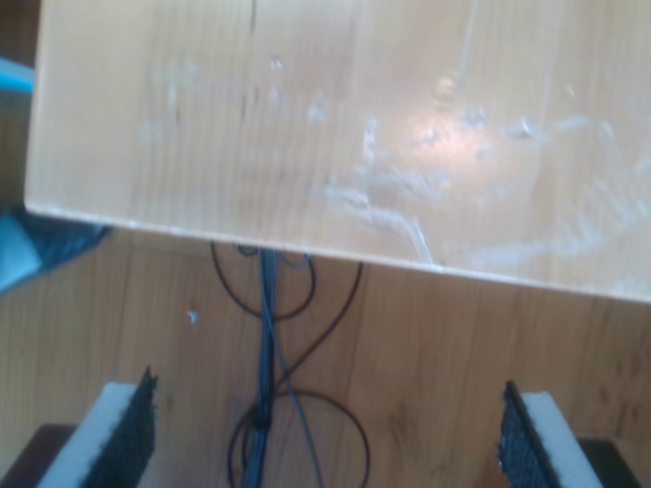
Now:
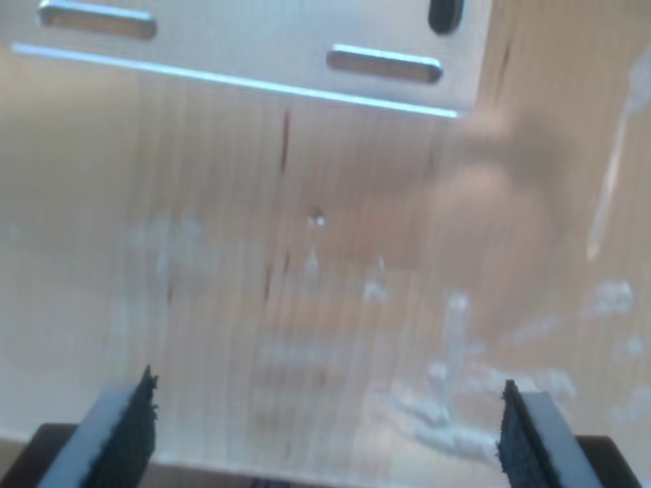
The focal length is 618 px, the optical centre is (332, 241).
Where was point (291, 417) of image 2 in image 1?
[262, 202]
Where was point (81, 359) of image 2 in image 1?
[118, 162]
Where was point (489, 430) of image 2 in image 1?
[395, 210]
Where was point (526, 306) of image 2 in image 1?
[416, 123]
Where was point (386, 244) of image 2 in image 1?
[322, 81]
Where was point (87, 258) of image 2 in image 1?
[121, 91]
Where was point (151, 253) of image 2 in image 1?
[164, 87]
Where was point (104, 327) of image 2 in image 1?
[133, 140]
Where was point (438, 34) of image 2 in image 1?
out of view
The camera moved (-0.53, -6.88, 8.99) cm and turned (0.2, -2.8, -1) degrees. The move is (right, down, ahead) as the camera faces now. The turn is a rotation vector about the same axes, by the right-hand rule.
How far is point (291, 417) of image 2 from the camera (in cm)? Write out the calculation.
Same point in image 1: (262, 202)
Lens distortion: small
With the camera's turn undone = (262, 202) rotated by (-0.2, 2.8, 1) degrees = (293, 203)
Shift in y = 203 - 417 = -214 px
Pixels from centre = 203 - 241 = -38 px
Depth = (focal length * move down - pixels from centre * move ahead) / shift = (618 * (-6.88) - (-38) * 8.99) / (-214) = (-4251.84 - (-341.62)) / (-214) = -3910.22 / (-214) = 18.3 cm
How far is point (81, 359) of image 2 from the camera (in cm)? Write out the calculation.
Same point in image 1: (118, 162)
Lens distortion: small
With the camera's turn undone = (118, 162) rotated by (-0.2, 2.8, 1) degrees = (153, 162)
Shift in y = 162 - 359 = -197 px
Pixels from centre = 162 - 241 = -79 px
Depth = (focal length * move down - pixels from centre * move ahead) / shift = (618 * (-6.88) - (-79) * 8.99) / (-197) = (-4251.84 - (-710.21)) / (-197) = -3541.63 / (-197) = 18.0 cm
